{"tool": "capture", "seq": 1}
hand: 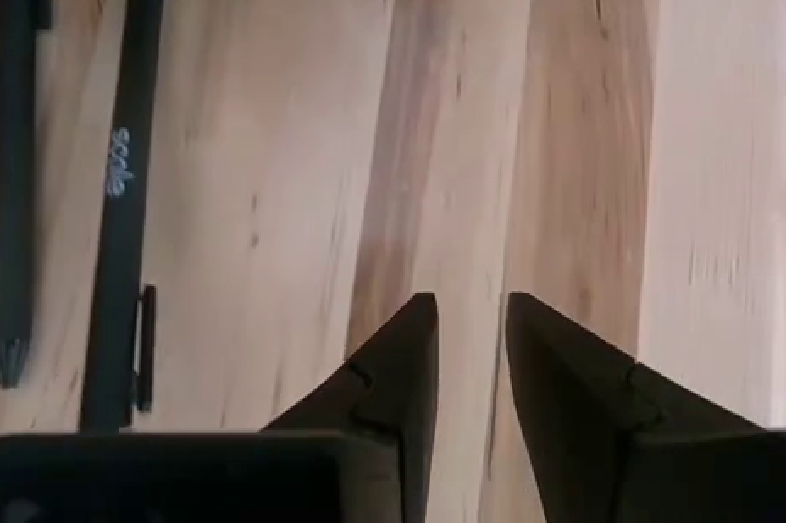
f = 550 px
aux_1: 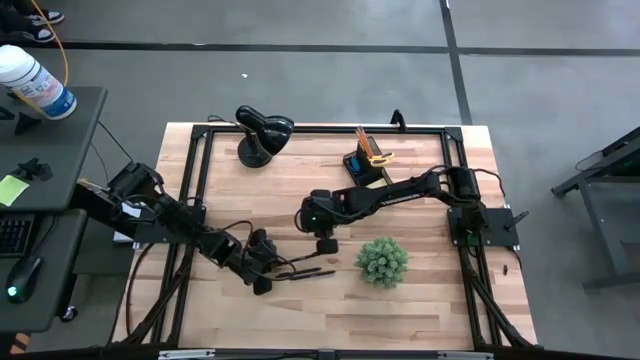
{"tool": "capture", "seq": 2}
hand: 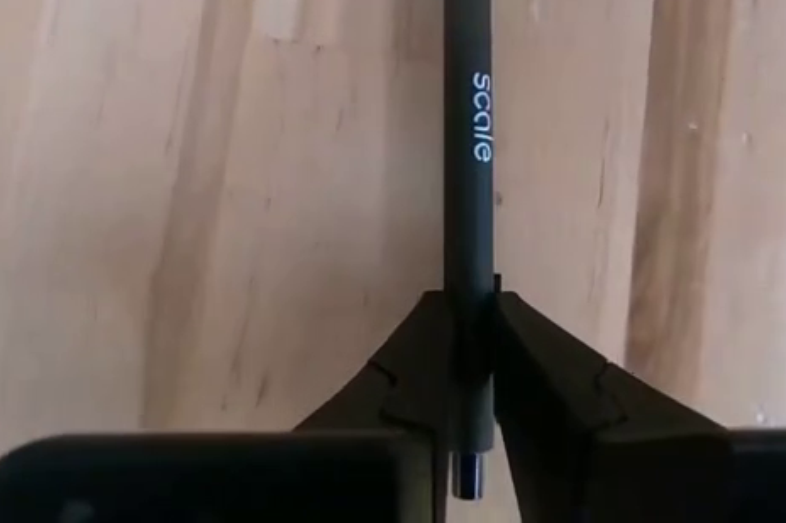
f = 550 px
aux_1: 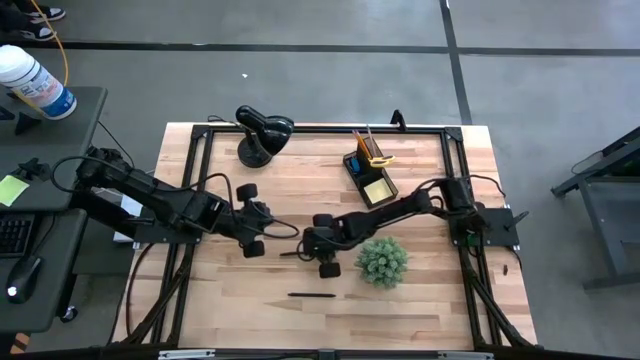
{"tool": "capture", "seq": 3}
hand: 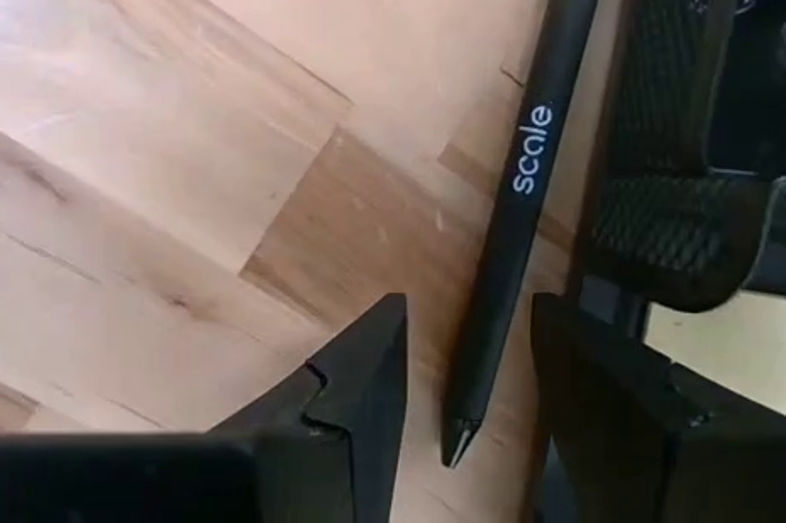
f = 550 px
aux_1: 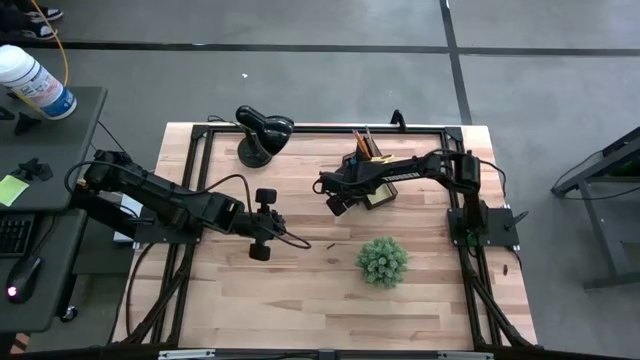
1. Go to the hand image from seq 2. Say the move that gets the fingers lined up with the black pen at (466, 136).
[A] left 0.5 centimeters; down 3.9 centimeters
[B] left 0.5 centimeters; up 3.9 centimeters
[B]
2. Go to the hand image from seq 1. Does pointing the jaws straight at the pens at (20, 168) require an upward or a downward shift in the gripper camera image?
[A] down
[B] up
[B]
